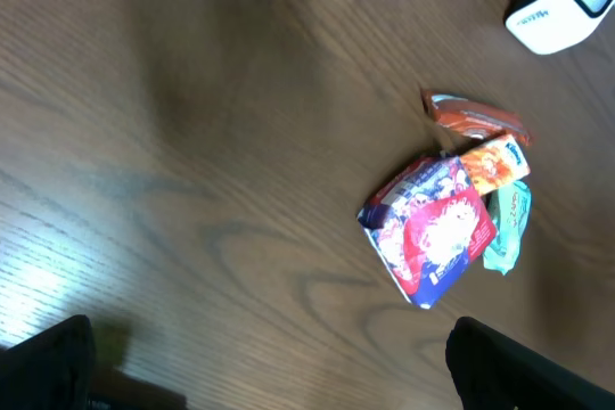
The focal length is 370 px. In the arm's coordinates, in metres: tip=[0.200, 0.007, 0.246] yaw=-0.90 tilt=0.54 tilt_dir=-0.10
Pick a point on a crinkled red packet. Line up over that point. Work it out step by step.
Crinkled red packet: pixel (476, 120)
Where the gripper would land: (158, 221)
Gap right in the picture ≈ 0.344 m
Gap up in the picture ≈ 0.109 m
Picture right, in the arm's axes = (cos(yaw), sin(yaw)) = (cos(-0.90), sin(-0.90)) = (0.622, -0.783)
Picture up, in the arm's axes = (-sin(yaw), cos(yaw)) = (0.783, 0.622)
Move = gap right * picture right + gap up * picture up = 0.344 * (0.622, -0.783) + 0.109 * (0.783, 0.622) = (0.299, -0.202) m
Goal = tip + move = (0.200, 0.007) + (0.299, -0.202) = (0.499, -0.195) m
Distance to move = sqrt(0.299^2 + (-0.202)^2) = 0.361 m
Lined up already (within 0.02 m)? 0.361 >= 0.02, so no
